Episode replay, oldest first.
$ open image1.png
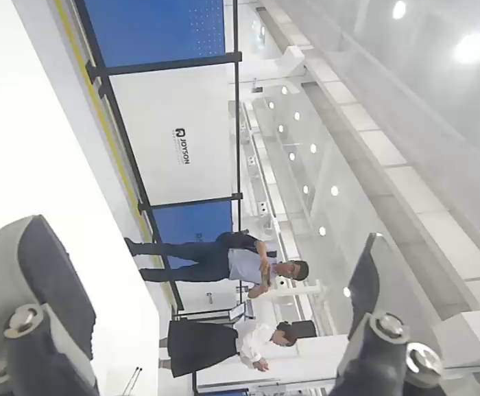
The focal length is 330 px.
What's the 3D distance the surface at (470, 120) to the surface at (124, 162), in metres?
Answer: ~3.2 m
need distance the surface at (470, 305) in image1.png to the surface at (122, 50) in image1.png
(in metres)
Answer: ~3.5 m
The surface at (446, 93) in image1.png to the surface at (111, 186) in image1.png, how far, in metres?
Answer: ~3.4 m
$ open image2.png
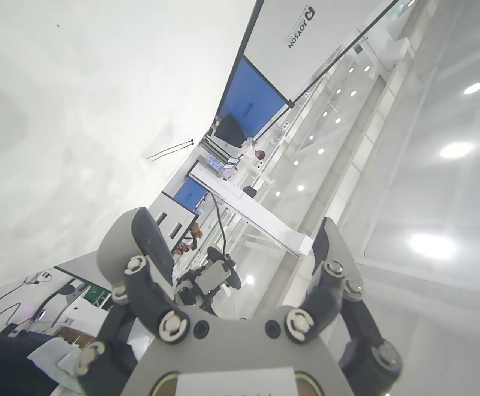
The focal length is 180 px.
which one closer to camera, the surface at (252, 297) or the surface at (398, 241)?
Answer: the surface at (398, 241)
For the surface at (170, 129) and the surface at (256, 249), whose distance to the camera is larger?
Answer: the surface at (256, 249)
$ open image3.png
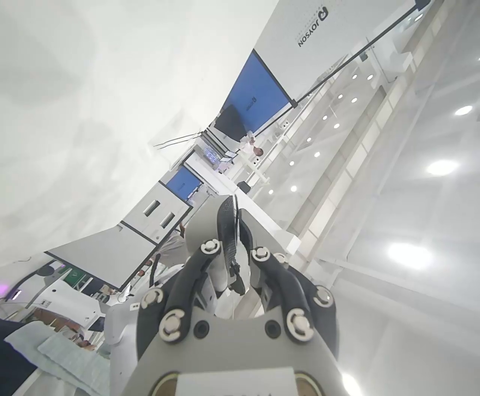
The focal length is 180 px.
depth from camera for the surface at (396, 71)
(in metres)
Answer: ~3.3 m
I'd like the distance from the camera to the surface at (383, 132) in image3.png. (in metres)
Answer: ~3.6 m
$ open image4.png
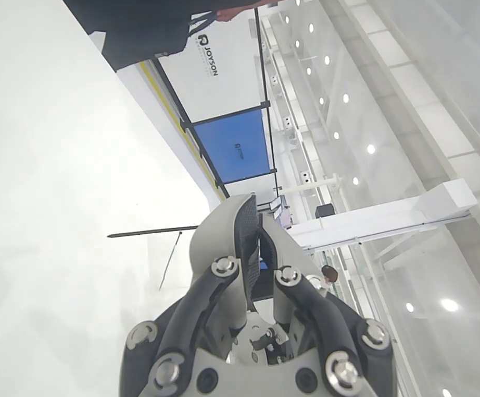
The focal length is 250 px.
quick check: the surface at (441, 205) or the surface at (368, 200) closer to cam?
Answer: the surface at (441, 205)
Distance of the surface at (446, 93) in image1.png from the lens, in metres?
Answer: ~3.4 m
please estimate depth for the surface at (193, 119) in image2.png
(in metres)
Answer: ~0.5 m
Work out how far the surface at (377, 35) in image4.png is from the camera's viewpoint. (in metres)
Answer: ~3.1 m
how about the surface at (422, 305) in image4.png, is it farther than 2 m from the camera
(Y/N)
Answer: Y
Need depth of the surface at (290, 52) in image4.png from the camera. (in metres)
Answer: ~5.4 m
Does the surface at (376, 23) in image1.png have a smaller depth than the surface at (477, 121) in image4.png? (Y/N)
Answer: N
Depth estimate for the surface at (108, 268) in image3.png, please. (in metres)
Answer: ~0.9 m
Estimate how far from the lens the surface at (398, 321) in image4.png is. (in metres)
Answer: ~3.5 m
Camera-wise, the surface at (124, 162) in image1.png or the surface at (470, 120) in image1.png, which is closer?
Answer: the surface at (124, 162) in image1.png
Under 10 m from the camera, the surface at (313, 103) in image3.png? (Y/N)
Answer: Y
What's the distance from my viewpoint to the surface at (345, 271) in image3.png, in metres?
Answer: ~2.9 m
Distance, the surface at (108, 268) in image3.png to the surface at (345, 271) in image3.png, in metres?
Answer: ~3.3 m
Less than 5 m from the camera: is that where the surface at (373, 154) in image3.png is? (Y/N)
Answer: Y
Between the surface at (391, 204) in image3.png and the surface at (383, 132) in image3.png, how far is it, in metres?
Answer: ~1.9 m
